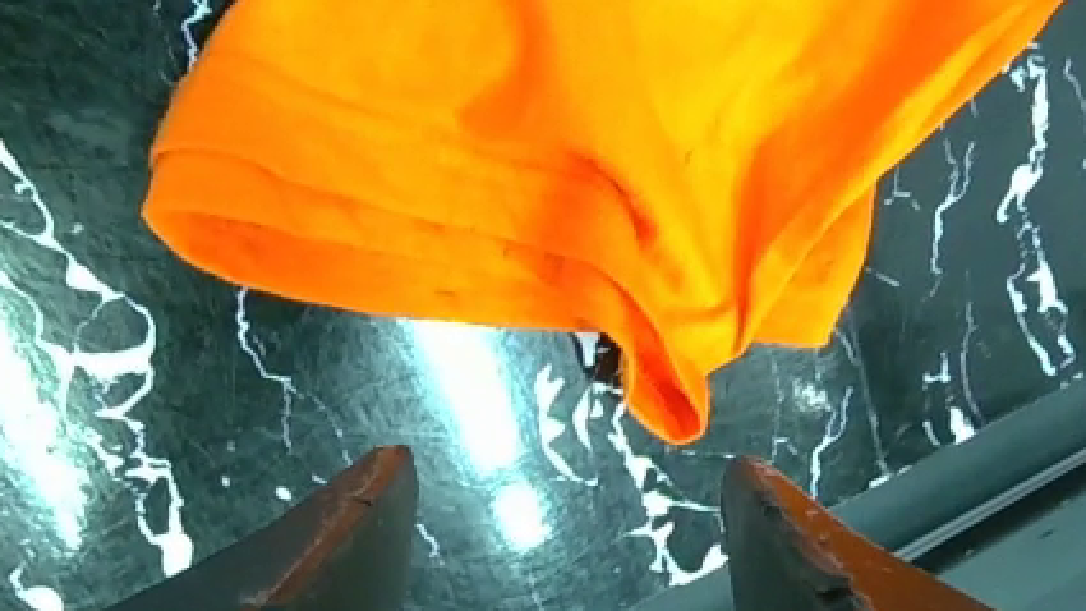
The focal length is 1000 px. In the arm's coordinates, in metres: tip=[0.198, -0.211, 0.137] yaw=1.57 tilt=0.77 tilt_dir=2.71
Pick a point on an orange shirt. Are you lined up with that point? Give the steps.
Orange shirt: at (596, 80)
Spot straight below the gripper: (395, 341)
Gap right in the picture ≈ 0.042 m
Gap up in the picture ≈ 0.067 m
Picture right, in the arm's axes = (cos(yaw), sin(yaw)) = (cos(1.57), sin(1.57)) = (0.001, 1.000)
Picture up, in the arm's axes = (-sin(yaw), cos(yaw)) = (-1.000, 0.001)
Move = gap right × picture right + gap up × picture up = 0.042 × (0.001, 1.000) + 0.067 × (-1.000, 0.001) = (-0.067, 0.042) m
Target = tip + move = (0.198, -0.211) + (-0.067, 0.042) = (0.131, -0.169) m
Length of the move = √((-0.067)² + 0.042²) = 0.079 m
Lined up (within 0.02 m)? 0.079 ≥ 0.02, so no
